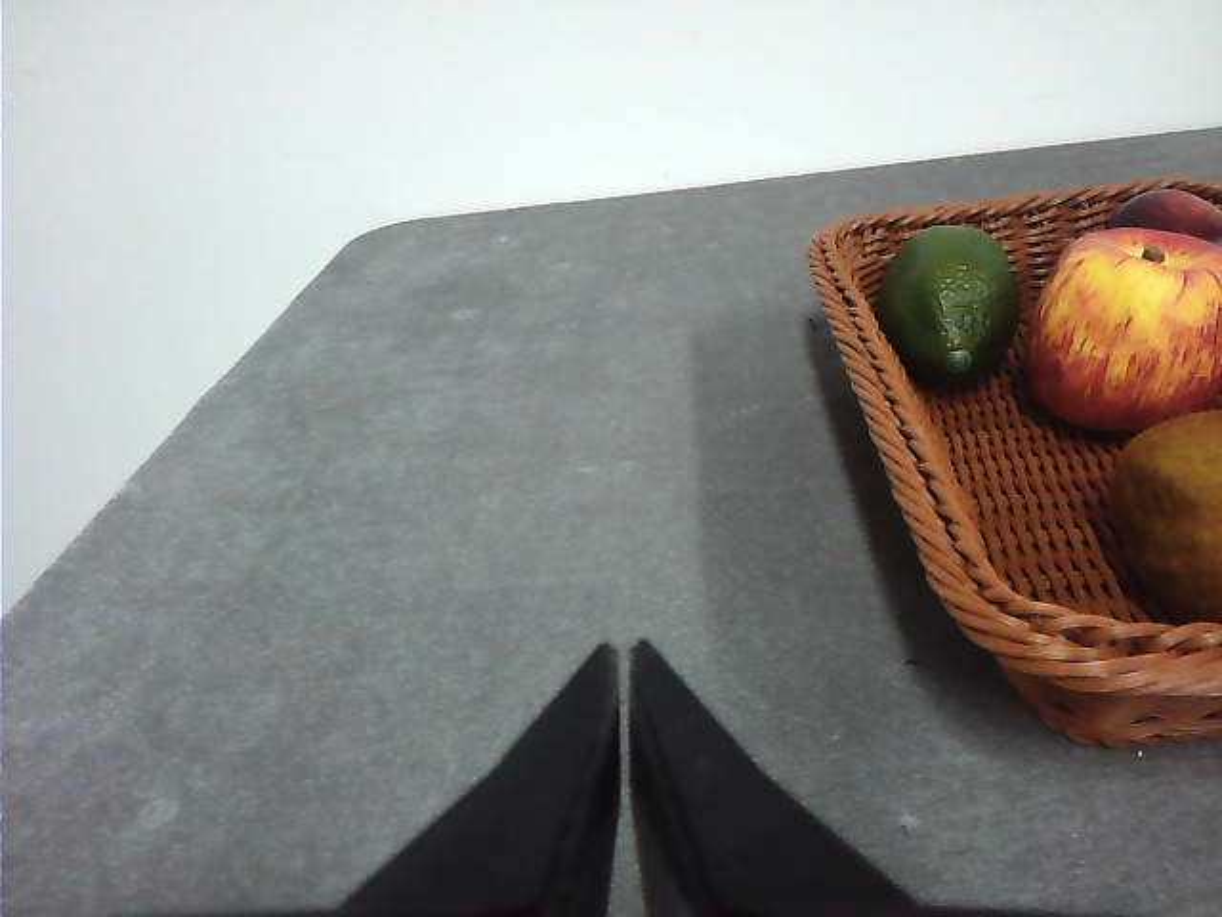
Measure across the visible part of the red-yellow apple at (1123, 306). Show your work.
Real span: about 7.5 cm
Opposite edges: (1123, 228), (1123, 430)
Span in pixels = 430 - 228 = 202 px
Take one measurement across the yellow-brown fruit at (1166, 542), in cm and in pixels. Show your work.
Real span: about 5.7 cm
Opposite edges: (1166, 421), (1166, 612)
Span in pixels = 612 - 421 = 191 px
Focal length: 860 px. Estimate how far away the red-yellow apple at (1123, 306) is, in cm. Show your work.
Depth = focal length * real span / span in pixels = 860 * 7.5 / 202 = 31.9 cm
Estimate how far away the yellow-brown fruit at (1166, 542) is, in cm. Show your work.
Depth = focal length * real span / span in pixels = 860 * 5.7 / 191 = 25.7 cm
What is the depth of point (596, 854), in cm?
9.8
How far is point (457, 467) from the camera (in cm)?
39.5
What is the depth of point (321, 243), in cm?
74.3
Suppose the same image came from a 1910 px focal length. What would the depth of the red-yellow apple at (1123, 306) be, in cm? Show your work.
Depth = focal length * real span / span in pixels = 1910 * 7.5 / 202 = 70.9 cm
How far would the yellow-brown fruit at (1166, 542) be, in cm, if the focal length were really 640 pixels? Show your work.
Depth = focal length * real span / span in pixels = 640 * 5.7 / 191 = 19.1 cm
